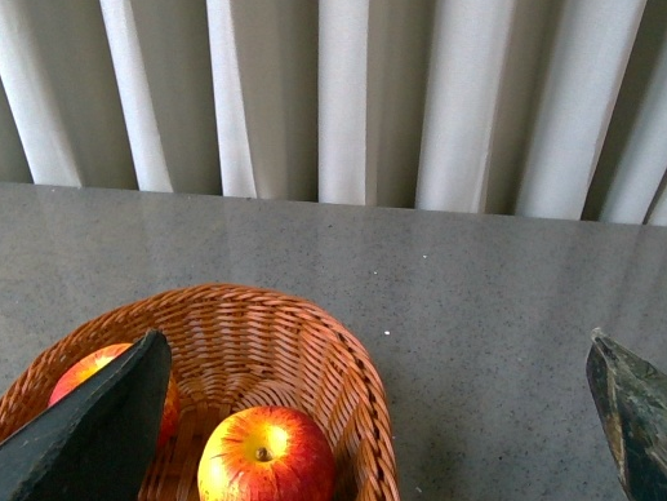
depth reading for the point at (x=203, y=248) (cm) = 59.3
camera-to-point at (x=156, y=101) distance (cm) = 62.7
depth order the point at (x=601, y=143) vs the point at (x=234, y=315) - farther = point at (x=601, y=143)
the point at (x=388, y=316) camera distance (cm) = 49.1
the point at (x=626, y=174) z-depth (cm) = 63.3
